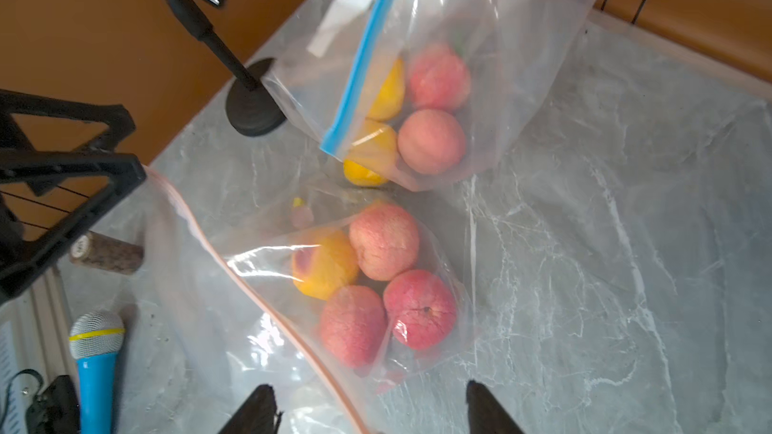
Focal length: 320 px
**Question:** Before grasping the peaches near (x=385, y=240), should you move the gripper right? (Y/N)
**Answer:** Y

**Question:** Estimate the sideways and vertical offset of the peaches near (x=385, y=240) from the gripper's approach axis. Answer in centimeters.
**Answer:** Right by 1.1 centimeters / down by 5.3 centimeters.

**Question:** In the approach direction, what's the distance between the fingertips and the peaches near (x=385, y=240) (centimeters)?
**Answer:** Approx. 18.3 centimeters.

